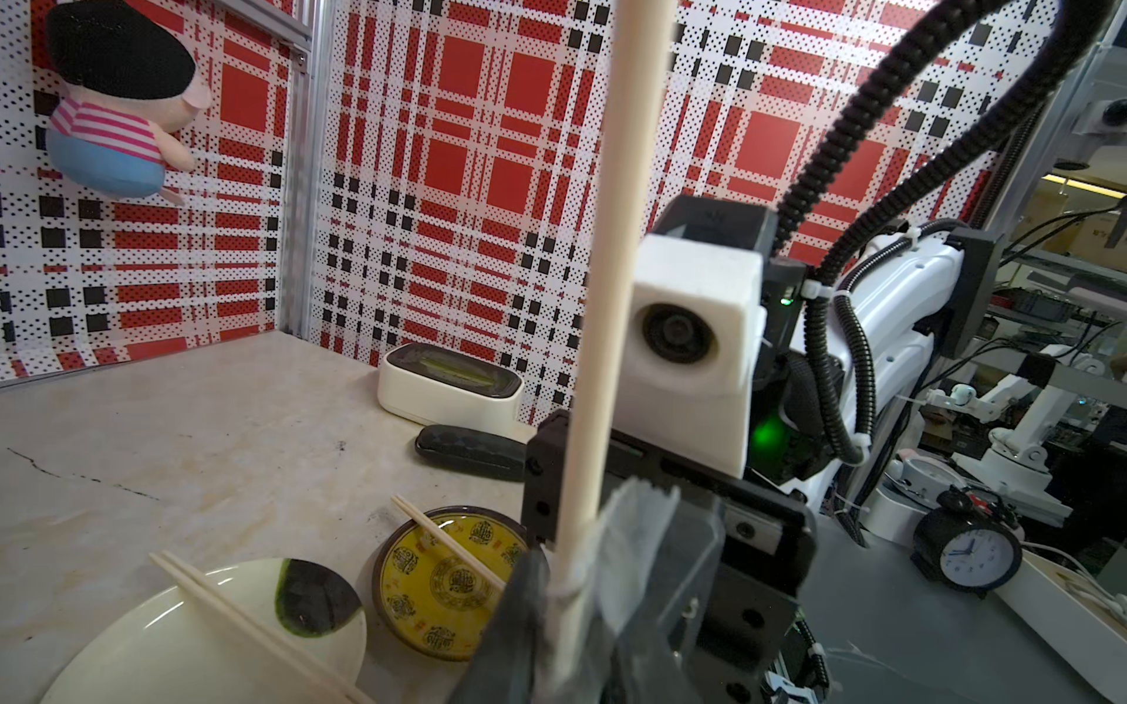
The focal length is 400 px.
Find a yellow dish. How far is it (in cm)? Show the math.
Position in the image: (427, 615)
Edges: (405, 644), (472, 506)
Span in pixels = √((472 − 405)² + (644 − 506)²) = 153 px
True span ≈ 13.0 cm
Depth = focal length × true span / span in pixels = 400 × 13.0 / 153 = 34.0 cm
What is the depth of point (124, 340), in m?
0.53
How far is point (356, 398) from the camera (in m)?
0.56
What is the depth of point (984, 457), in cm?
94.9
